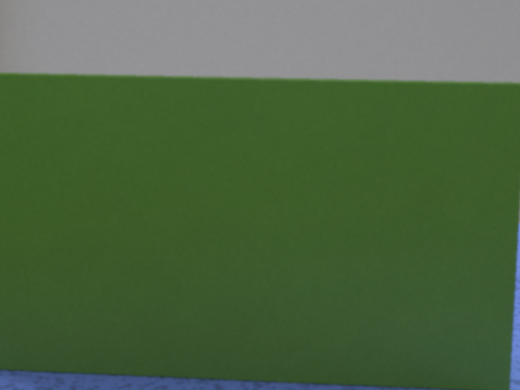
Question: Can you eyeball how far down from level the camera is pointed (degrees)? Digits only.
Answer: 7

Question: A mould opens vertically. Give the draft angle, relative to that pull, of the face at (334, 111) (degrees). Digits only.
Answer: 0

